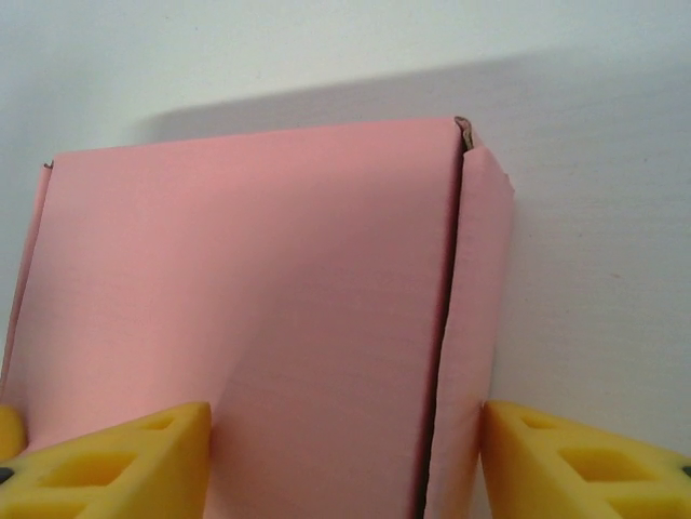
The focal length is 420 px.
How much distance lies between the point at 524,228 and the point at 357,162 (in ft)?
0.152

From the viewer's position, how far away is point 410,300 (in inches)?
3.02

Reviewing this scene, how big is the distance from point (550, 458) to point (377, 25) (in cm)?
12.6

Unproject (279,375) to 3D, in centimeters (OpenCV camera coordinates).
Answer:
(-1.4, 2.4, 8.8)

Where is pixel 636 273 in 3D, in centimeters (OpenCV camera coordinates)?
(6.3, 0.3, 9.0)

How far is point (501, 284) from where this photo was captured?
0.101m

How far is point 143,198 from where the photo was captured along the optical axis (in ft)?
0.392

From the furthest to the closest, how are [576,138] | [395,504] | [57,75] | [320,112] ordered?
[57,75] → [320,112] → [576,138] → [395,504]

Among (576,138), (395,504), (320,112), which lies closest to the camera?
(395,504)

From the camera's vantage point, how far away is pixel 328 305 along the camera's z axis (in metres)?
0.085

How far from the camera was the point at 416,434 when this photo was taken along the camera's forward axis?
0.241 ft

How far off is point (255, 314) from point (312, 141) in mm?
40

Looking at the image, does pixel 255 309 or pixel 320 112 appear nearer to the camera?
pixel 255 309

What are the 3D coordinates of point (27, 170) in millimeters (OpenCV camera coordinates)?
(-184, -51, 240)

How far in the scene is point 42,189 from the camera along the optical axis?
0.148 metres

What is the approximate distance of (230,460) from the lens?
9.1 cm

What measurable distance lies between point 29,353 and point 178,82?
11.9 centimetres

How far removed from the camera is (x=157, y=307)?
0.110 metres

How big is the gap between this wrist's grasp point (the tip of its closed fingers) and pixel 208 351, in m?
0.036

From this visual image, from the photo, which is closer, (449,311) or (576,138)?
(449,311)

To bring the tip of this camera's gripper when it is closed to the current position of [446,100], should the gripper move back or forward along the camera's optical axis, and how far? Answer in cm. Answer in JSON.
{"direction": "forward", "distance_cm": 2.4}

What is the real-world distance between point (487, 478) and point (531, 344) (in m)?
0.031

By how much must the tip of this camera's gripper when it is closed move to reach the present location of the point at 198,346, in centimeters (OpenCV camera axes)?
(-3.7, -1.5, 0.7)

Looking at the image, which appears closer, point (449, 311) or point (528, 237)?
point (449, 311)

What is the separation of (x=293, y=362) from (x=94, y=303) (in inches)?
2.94

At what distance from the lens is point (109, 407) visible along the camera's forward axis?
11.6 centimetres

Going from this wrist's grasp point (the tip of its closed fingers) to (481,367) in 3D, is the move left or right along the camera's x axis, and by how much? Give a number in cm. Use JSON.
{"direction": "right", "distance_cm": 2.8}
